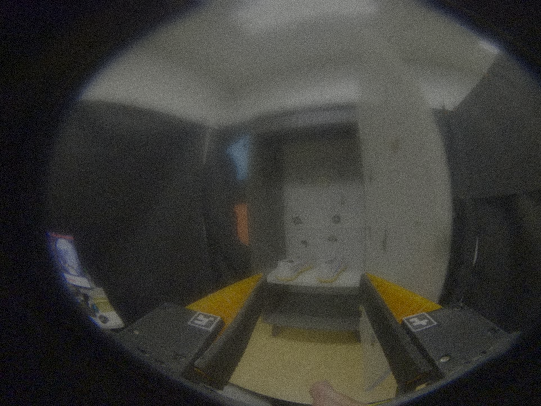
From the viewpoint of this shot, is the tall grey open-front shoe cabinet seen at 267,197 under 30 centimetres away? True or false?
false
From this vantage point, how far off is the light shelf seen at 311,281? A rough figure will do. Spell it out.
fifty-three centimetres
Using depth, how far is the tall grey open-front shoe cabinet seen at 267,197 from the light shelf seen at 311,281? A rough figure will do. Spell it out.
thirty-six centimetres
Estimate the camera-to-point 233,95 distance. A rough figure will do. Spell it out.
one hundred ninety-four centimetres
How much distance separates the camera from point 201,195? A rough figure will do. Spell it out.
one hundred twenty-seven centimetres
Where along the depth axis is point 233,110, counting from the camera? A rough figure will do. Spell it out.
one hundred eighty-nine centimetres
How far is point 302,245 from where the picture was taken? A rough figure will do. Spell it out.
seventy-four centimetres
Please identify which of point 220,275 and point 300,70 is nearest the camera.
point 220,275
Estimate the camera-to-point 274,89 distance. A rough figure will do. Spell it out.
one hundred sixty-five centimetres
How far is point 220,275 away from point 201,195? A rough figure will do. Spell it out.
sixty-seven centimetres
